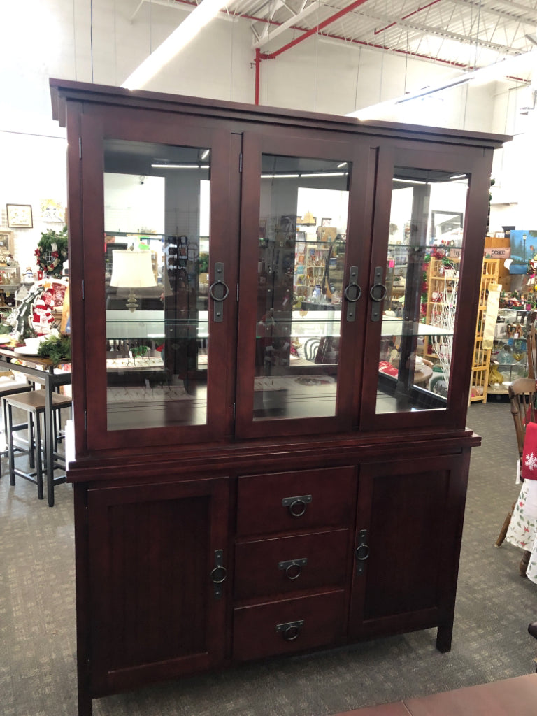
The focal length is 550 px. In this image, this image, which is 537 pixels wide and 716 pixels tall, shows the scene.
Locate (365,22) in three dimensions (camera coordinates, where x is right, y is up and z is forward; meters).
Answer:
(1.38, 4.77, 7.84)

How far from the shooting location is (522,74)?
9.20m

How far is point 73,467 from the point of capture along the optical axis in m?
1.67

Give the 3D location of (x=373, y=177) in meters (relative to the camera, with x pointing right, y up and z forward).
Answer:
(0.36, 0.61, 1.88)

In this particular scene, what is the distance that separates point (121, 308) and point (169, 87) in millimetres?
7048

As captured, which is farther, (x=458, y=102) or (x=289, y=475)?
(x=458, y=102)

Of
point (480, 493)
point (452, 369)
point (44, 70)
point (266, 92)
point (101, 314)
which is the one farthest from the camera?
point (266, 92)

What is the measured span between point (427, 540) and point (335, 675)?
632mm

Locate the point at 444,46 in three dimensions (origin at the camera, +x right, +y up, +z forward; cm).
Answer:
(275, 486, 860)

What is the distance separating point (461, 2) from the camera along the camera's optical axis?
6.80 metres

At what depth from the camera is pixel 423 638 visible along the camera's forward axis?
2.38 metres

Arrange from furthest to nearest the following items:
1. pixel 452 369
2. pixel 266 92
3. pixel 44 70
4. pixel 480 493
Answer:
pixel 266 92
pixel 44 70
pixel 480 493
pixel 452 369

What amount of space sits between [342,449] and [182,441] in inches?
22.3

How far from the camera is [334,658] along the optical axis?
2.23 metres

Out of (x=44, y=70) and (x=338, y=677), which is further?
(x=44, y=70)

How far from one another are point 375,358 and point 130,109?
1135 millimetres

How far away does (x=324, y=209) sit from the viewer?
1894 mm

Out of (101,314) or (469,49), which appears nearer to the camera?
(101,314)

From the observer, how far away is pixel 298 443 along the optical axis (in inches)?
75.8

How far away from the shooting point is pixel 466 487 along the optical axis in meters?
2.17

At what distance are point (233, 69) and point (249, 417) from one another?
767cm

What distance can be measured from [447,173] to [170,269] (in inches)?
41.4

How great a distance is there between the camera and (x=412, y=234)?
79.6 inches
